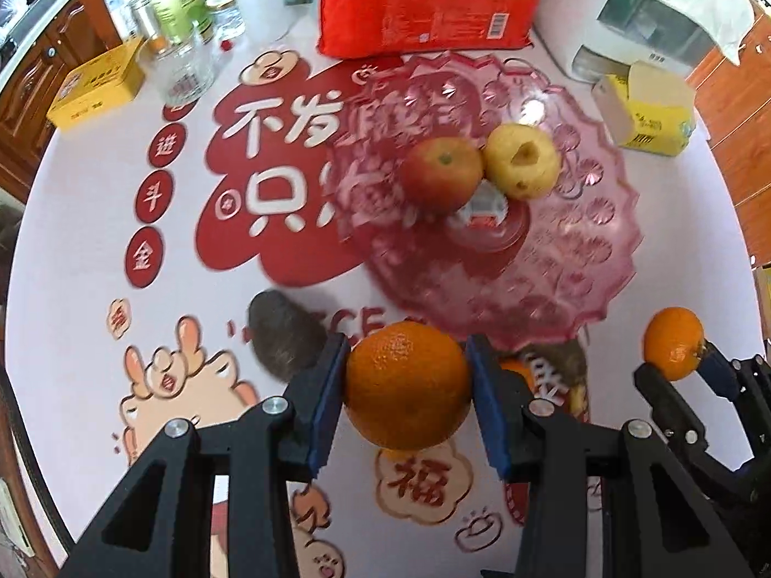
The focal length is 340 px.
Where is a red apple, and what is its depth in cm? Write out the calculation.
Position in the image: (440, 173)
Edge pixels: (409, 150), (472, 193)
Size in the image = sqrt((472 - 409)^2 + (193 - 150)^2) = 76 px
Actual size ≈ 6.1 cm
Distance from the camera = focal length * actual size / size in the image = 340 * 6.1 / 76 = 27.3 cm
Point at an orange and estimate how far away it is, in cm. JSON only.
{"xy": [406, 380], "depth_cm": 9.4}
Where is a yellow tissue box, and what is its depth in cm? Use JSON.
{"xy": [645, 109], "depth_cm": 32.4}
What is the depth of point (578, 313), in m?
0.222
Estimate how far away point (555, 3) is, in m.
0.330
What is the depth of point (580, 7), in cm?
28.8
